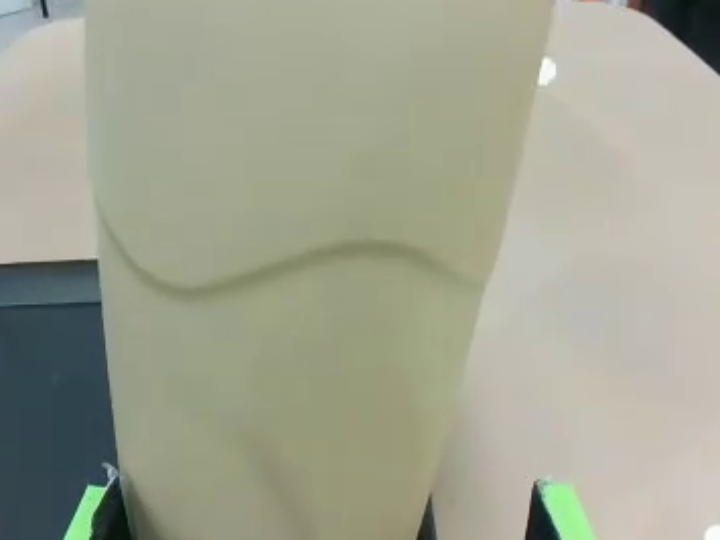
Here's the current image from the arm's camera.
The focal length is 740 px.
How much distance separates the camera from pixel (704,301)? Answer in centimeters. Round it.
Around 31 centimeters.

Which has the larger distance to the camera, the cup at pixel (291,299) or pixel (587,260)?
Pixel (587,260) is the farther one.

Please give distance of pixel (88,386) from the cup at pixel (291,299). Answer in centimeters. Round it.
Straight line: 19 centimeters.

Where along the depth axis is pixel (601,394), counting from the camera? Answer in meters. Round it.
Somewhere near 0.26 meters.

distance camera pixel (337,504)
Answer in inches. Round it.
Depth: 5 inches.

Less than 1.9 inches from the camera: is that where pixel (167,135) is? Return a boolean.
false

